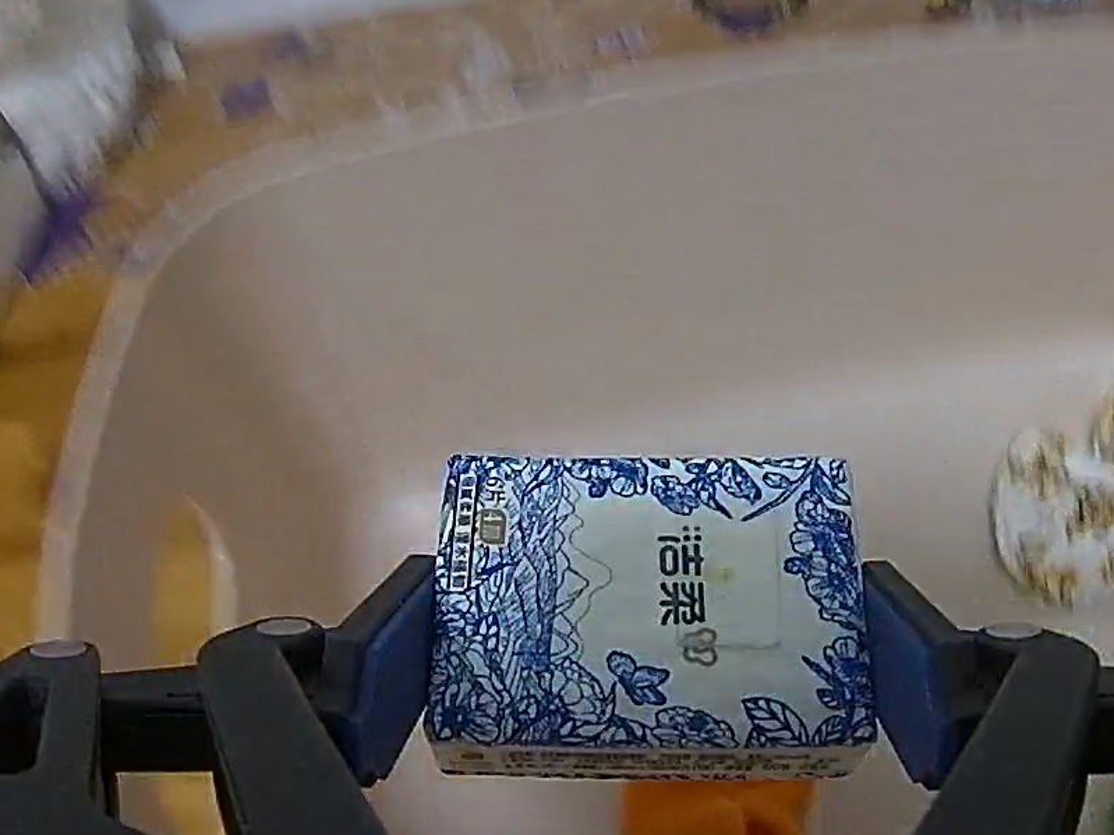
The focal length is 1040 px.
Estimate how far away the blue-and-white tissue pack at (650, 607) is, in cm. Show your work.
True size ~ 4.6 cm
Edges: (650, 781), (651, 457)
Apparent size = sqrt((651 - 650)**2 + (781 - 457)**2) = 324 px
Depth = focal length * true size / apparent size = 1040 * 4.6 / 324 = 14.8 cm
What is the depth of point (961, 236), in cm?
29.0
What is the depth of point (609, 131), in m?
0.24
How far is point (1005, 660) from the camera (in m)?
0.10
